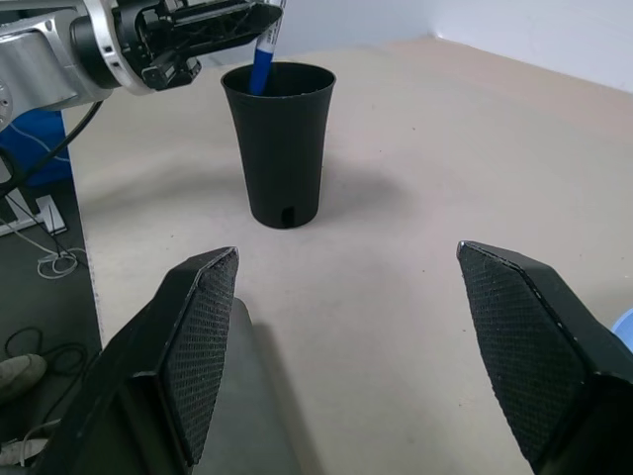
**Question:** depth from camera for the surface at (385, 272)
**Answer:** 28.3 cm

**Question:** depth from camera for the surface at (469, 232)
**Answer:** 31.9 cm

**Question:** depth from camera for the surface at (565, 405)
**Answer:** 6.1 cm

